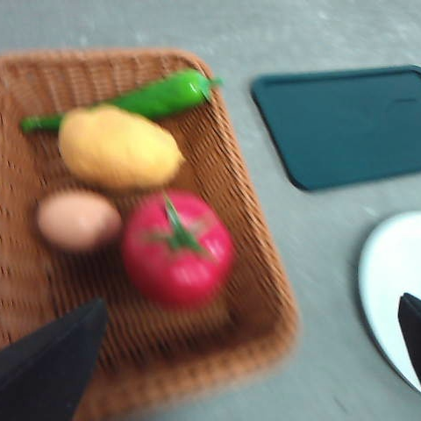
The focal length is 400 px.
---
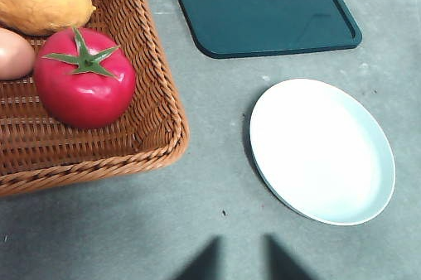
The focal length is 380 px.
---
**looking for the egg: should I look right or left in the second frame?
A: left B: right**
A

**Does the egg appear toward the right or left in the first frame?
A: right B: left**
B

